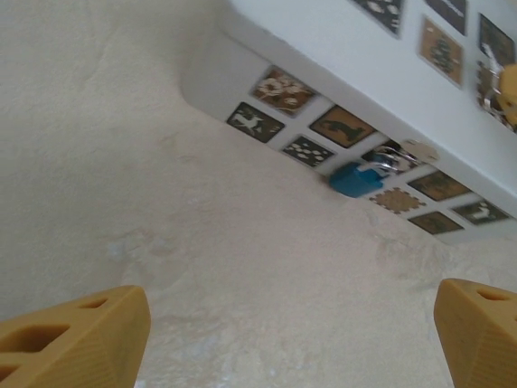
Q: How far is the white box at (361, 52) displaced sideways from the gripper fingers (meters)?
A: Right 0.035 meters
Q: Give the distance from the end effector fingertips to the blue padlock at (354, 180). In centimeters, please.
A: About 13.3 centimeters
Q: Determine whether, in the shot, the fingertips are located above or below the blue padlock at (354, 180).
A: Below
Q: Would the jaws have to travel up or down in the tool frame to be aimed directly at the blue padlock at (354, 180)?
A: Down
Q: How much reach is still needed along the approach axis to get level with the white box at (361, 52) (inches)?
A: About 4.2 inches
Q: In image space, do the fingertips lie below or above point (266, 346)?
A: Above
